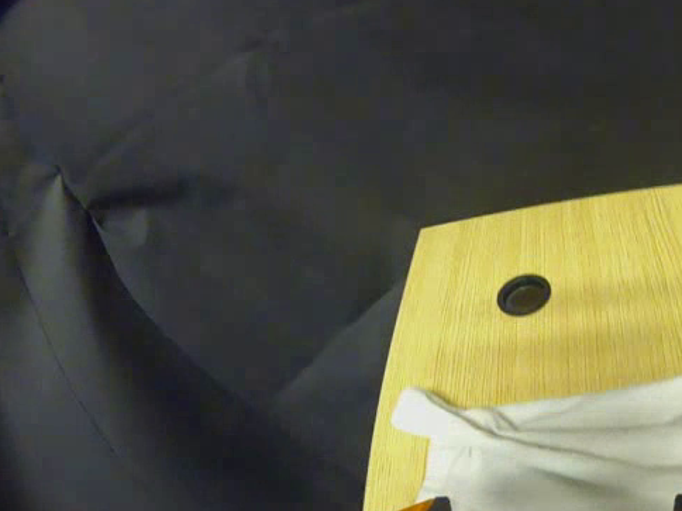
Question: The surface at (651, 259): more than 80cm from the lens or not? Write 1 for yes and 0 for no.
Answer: 0

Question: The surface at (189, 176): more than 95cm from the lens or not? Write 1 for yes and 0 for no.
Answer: 0

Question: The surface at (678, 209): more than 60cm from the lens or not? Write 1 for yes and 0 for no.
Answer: 0

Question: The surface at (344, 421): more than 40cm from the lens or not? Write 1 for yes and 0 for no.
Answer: 1

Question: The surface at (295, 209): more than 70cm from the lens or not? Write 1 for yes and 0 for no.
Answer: 0

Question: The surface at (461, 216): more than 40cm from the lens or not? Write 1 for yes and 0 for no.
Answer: 1

